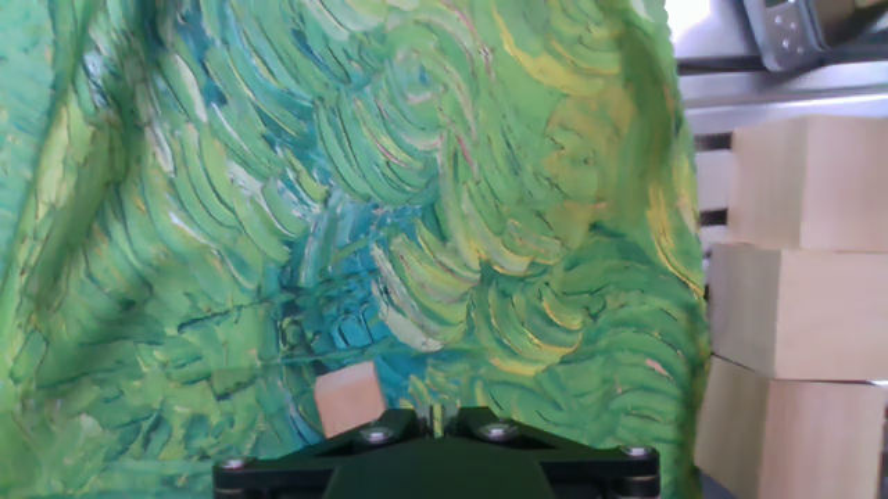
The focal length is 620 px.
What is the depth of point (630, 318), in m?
0.328
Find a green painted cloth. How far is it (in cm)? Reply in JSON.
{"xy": [328, 185], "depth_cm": 30.6}
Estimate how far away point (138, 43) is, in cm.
28.4
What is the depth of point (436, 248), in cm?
31.5
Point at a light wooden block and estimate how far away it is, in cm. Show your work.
Position in the image: (797, 298)
Endpoints: (797, 250), (797, 379)
Size in the image = 379 - 250 = 129 px
Physical size ≈ 5.7 cm
Distance = focal length * physical size / size in the image = 620 * 5.7 / 129 = 27.4 cm
